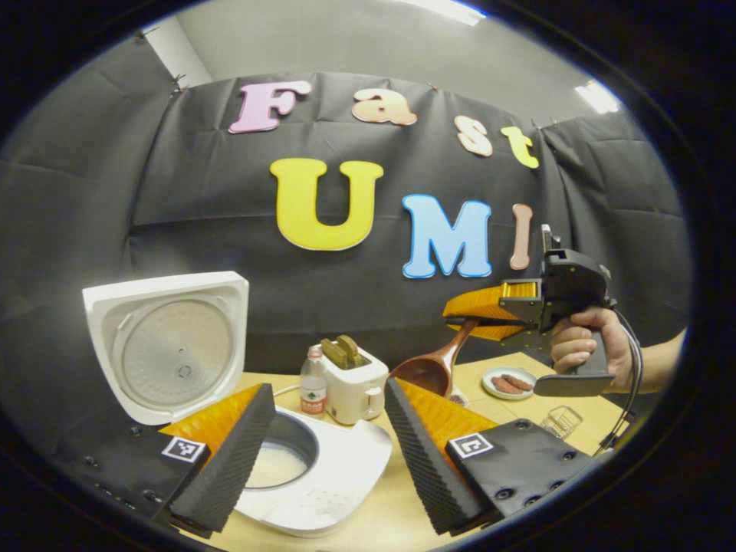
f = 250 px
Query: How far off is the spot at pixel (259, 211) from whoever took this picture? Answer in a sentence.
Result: The spot at pixel (259, 211) sits 66.0 cm from the camera.
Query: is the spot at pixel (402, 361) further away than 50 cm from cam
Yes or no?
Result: Yes.
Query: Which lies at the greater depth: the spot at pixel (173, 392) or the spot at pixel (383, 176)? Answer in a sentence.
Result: Of the spot at pixel (173, 392) and the spot at pixel (383, 176), the one farther from the camera is the spot at pixel (383, 176).
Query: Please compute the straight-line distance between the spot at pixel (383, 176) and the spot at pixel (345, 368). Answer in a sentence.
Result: Measured point to point, the spot at pixel (383, 176) and the spot at pixel (345, 368) are 67.5 cm apart.
